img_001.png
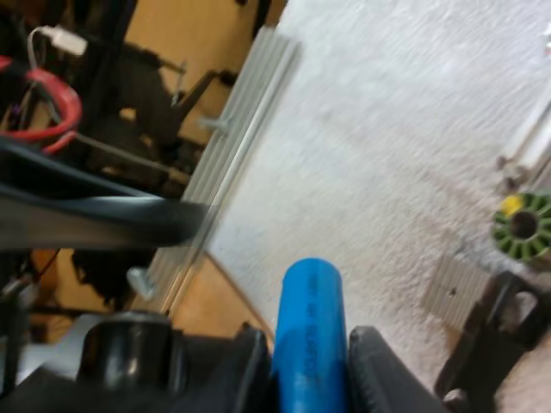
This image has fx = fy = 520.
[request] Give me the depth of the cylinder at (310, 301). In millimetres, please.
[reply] 122
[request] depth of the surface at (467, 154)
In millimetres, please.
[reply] 374
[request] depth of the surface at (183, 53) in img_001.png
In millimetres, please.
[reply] 1914
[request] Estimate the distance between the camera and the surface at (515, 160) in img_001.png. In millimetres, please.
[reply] 324
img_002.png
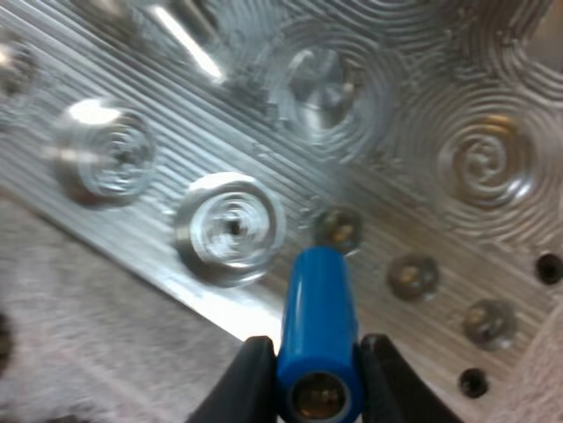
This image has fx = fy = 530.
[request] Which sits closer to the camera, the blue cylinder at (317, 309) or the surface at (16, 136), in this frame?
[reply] blue cylinder at (317, 309)
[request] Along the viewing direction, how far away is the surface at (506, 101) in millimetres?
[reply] 180
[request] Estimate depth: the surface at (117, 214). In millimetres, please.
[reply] 188
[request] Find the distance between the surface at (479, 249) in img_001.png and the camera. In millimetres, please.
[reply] 351
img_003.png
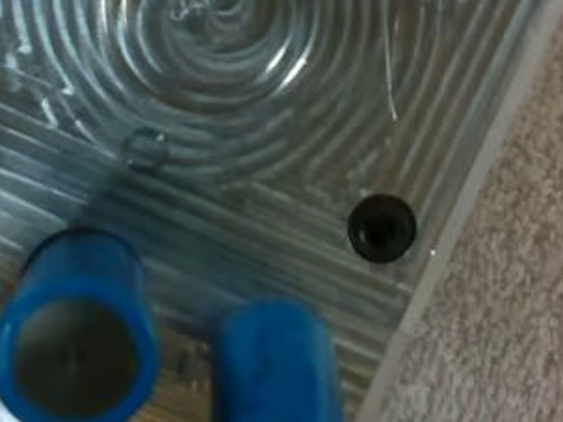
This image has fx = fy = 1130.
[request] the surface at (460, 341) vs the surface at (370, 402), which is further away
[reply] surface at (460, 341)
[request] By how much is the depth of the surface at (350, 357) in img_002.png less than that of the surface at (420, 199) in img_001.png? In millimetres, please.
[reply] 290
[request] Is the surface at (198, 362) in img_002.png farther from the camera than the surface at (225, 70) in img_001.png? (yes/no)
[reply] no
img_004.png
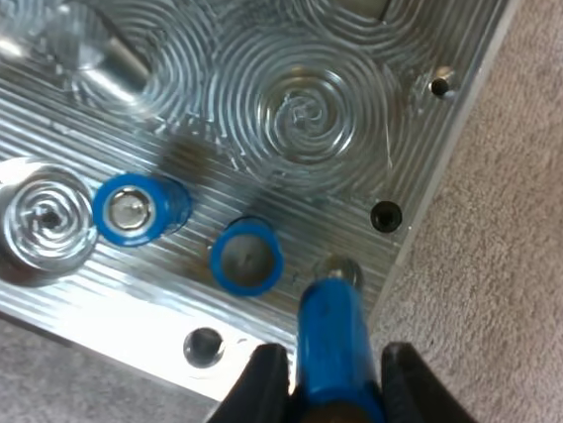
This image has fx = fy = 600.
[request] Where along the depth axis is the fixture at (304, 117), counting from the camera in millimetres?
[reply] 193
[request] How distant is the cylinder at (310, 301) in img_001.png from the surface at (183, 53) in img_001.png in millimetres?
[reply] 1926
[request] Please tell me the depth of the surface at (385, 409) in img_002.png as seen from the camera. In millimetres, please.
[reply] 87
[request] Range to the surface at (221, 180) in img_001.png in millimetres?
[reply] 613
